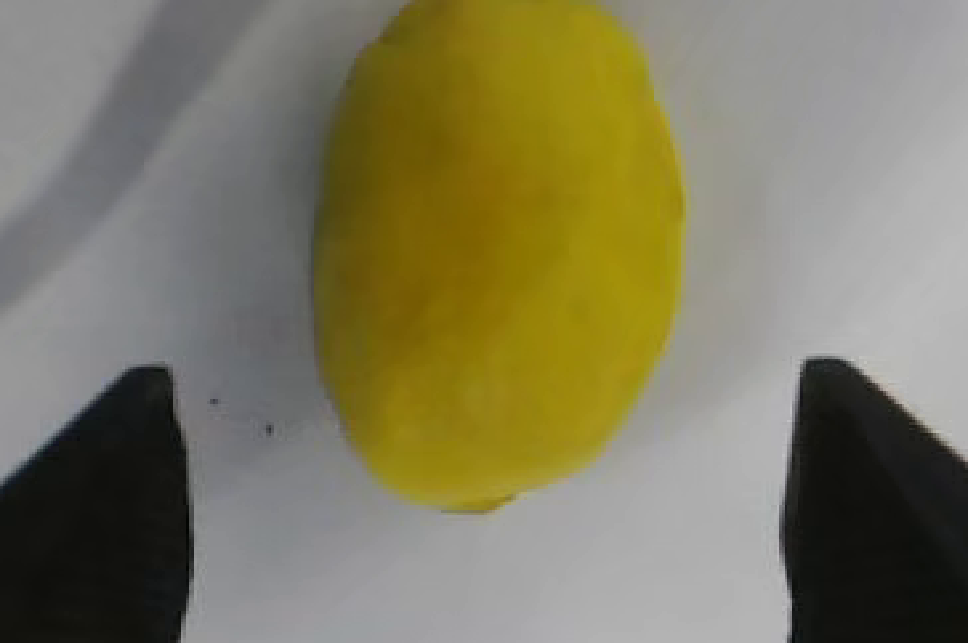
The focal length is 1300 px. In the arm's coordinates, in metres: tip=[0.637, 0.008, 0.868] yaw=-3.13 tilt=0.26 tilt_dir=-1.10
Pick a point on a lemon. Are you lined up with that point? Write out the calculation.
Lemon: at (498, 243)
Where the gripper would land: (510, 318)
Offset right in the image ≈ -0.001 m
Offset up in the image ≈ 0.009 m
Image right, in the arm's axes = (cos(yaw), sin(yaw)) = (cos(-3.13), sin(-3.13)) = (-1.000, -0.012)
Image up, in the arm's axes = (-sin(yaw), cos(yaw)) = (0.012, -1.000)
Move = offset right × image right + offset up × image up = -0.001 × (-1.000, -0.012) + 0.009 × (0.012, -1.000) = (0.001, -0.009) m
Goal = tip + move = (0.637, 0.008) + (0.001, -0.009) = (0.638, -0.001) m
Length of the move = √(0.001² + (-0.009)²) = 0.009 m
Lined up (within 0.02 m)? 0.009 < 0.02, so yes
